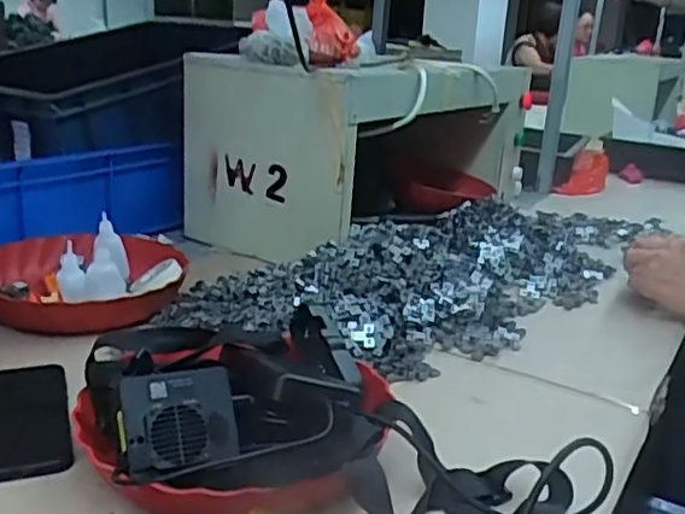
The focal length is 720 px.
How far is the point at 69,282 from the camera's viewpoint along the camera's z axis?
31.37 inches

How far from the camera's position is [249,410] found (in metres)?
0.54

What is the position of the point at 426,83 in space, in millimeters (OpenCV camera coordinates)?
(130, -269, 1114)

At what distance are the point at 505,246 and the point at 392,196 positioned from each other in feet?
0.78

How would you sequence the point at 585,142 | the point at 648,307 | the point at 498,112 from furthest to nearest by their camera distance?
the point at 585,142 > the point at 498,112 > the point at 648,307

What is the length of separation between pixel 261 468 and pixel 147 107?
0.76 meters

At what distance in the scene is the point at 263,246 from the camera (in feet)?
3.57

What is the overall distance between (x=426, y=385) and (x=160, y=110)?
2.076 ft

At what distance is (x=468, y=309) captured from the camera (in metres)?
0.86

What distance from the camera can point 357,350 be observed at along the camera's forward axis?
2.486 feet

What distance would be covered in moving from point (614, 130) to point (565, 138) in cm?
39.7

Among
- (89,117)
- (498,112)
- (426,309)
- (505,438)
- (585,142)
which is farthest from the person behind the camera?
(585,142)

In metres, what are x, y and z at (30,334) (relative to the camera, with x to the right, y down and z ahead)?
(-0.340, 0.085, 0.783)

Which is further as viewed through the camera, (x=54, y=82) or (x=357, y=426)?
(x=54, y=82)

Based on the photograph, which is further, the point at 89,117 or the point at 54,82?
the point at 54,82

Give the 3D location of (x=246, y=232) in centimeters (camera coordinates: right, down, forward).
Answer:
(-14.7, -3.8, 109.8)

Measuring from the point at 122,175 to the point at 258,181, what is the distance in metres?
0.21

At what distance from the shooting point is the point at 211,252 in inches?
44.68

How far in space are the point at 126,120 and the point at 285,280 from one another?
0.42 m

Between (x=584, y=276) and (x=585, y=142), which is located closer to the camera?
(x=584, y=276)

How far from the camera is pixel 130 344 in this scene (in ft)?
2.01

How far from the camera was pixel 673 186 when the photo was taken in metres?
2.02

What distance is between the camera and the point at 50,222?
3.314ft
